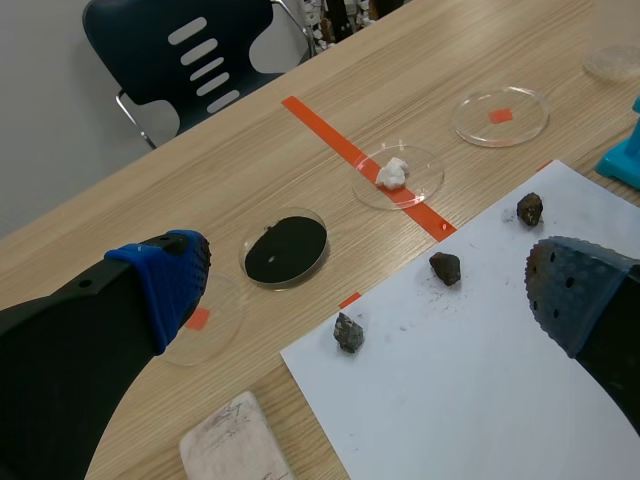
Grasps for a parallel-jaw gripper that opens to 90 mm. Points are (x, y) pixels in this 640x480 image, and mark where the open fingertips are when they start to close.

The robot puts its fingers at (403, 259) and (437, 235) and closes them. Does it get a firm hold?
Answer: No

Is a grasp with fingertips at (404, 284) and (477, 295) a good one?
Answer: No

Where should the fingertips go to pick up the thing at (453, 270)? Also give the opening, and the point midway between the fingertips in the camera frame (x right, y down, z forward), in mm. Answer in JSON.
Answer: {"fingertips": [[417, 272], [474, 270]], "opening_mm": 44, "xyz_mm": [97, 19, 313]}

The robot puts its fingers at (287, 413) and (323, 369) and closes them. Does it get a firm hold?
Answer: No

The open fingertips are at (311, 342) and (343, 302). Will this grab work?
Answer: No

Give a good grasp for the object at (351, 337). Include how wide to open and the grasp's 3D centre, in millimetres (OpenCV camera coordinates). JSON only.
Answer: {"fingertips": [[325, 347], [373, 321]], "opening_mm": 42, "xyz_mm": [20, 67, 302]}

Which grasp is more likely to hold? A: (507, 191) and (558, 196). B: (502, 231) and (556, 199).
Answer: B

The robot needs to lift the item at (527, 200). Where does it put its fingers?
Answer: [[502, 210], [554, 218]]

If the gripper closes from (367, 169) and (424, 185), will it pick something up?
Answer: Yes

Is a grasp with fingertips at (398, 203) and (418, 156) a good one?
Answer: No

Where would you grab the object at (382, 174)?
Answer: [[375, 205], [411, 149]]

